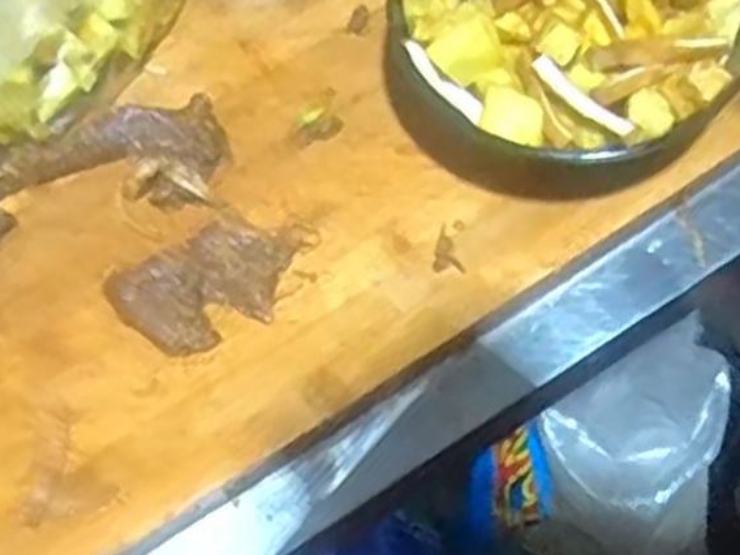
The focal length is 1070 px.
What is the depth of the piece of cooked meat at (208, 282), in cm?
38.4
